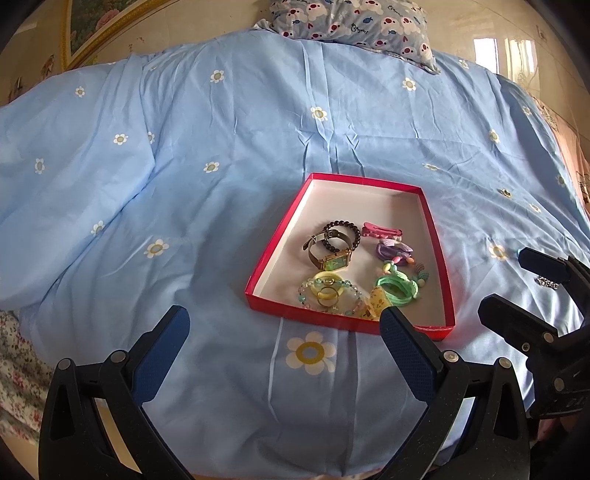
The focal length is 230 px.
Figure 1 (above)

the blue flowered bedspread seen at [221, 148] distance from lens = 0.596 m
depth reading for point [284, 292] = 0.248 m
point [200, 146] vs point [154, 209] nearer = Point [154, 209]
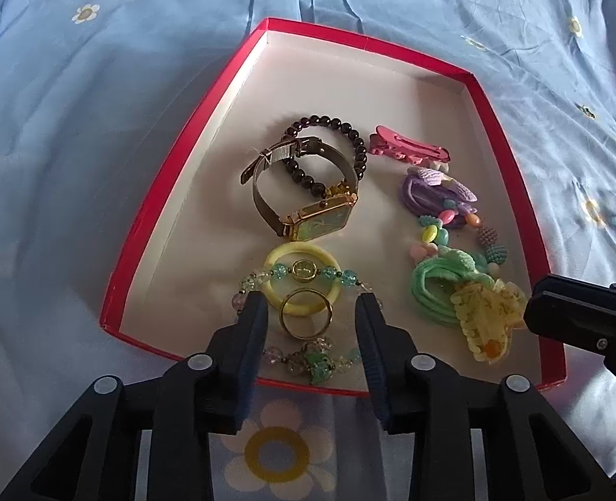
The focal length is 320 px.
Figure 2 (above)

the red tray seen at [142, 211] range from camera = 0.129 m
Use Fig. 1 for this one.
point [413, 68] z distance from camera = 0.469 m
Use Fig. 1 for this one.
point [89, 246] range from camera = 0.395 m
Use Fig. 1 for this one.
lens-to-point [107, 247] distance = 0.385 m
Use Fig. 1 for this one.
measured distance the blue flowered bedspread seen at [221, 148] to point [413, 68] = 0.660 m
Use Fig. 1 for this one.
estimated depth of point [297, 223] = 0.344 m
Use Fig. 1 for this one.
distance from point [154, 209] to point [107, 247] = 0.148 m
